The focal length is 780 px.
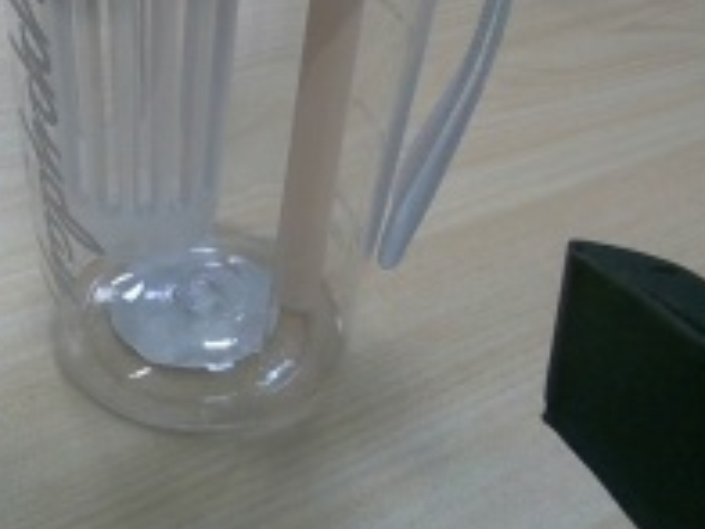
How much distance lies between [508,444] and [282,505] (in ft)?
0.167

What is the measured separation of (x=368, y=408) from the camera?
174mm

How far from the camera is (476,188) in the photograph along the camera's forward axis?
0.251m

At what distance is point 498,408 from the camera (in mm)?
181

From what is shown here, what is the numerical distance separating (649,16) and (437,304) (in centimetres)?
23.6

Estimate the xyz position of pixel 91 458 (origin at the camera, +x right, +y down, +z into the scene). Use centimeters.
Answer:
(-5.2, 3.9, 15.0)

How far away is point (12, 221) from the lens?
0.203m

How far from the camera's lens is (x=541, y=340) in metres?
0.201

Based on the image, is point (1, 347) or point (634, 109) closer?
point (1, 347)

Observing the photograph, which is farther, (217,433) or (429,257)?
(429,257)

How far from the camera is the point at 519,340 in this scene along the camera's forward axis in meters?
0.199

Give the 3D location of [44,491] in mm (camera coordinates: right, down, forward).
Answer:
(-58, 44, 143)

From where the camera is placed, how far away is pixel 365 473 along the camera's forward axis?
0.530 ft

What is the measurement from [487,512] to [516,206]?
110mm

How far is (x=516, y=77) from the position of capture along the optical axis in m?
0.314

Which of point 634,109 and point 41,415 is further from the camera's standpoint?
point 634,109
